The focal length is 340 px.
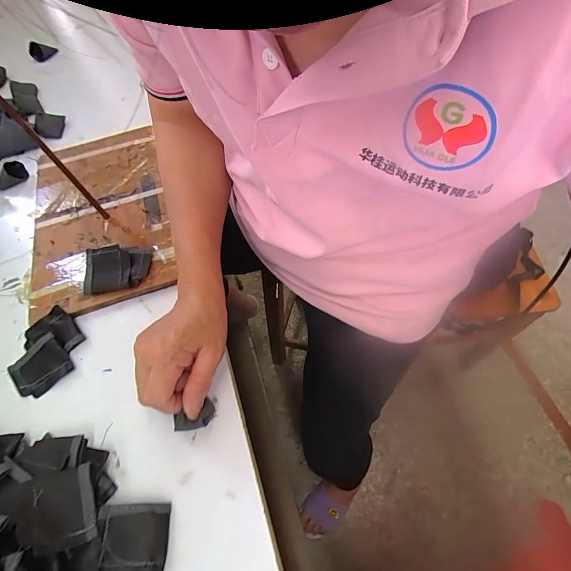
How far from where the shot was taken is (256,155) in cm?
24.8

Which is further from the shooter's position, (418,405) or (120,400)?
(418,405)

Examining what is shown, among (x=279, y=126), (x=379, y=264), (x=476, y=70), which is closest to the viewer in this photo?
(x=476, y=70)

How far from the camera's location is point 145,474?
287mm

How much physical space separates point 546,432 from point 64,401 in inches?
45.09

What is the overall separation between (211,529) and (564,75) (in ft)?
1.126

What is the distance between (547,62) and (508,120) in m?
0.025

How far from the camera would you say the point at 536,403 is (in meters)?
0.986

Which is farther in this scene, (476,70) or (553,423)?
(553,423)

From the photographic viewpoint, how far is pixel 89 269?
36.8 centimetres

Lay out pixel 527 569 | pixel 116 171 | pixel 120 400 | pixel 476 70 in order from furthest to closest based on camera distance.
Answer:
pixel 527 569, pixel 116 171, pixel 120 400, pixel 476 70

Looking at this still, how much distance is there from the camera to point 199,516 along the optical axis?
269 millimetres

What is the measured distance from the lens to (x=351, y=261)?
365 mm

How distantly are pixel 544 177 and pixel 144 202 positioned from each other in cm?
39.7

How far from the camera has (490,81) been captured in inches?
5.92

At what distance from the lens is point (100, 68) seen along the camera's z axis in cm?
68.1

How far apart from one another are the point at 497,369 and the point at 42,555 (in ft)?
3.759

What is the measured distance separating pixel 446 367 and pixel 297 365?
0.446 m

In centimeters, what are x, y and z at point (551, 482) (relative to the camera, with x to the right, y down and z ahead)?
(68.0, 50.4, 88.3)

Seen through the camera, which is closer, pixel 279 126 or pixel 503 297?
pixel 279 126

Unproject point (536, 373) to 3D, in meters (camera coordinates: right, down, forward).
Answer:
(0.749, 0.262, 1.029)

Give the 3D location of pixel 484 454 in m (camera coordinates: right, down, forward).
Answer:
(0.538, 0.458, 0.934)

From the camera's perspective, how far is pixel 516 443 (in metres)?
0.939
